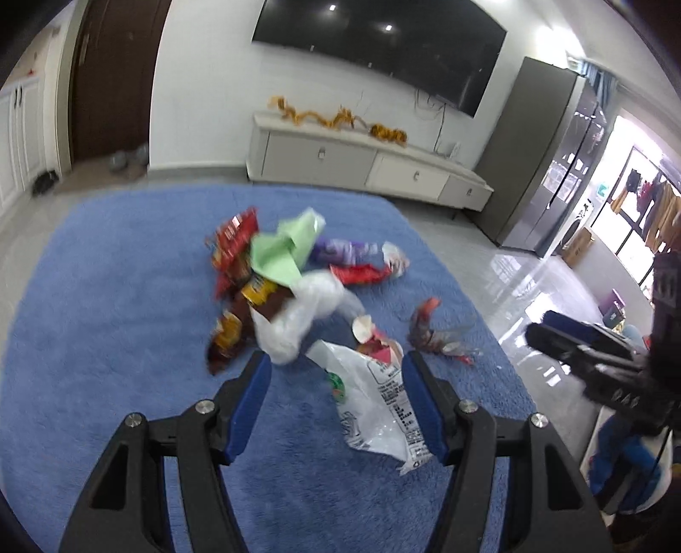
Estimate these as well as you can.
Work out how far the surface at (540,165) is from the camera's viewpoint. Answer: about 133.3 cm
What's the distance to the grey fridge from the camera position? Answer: about 128.4 cm
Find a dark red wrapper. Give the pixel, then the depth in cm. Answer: (430,335), 23.9 cm
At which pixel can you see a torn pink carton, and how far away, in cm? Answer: I can't see the torn pink carton here.
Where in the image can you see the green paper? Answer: (285,250)
